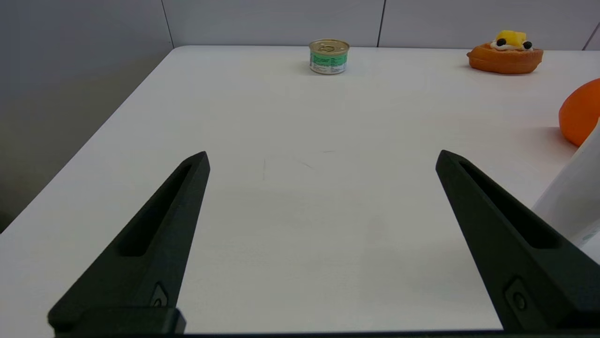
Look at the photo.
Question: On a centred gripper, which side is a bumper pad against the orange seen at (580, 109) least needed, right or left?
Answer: Left

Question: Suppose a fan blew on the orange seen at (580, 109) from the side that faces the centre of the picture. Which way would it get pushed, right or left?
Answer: Right

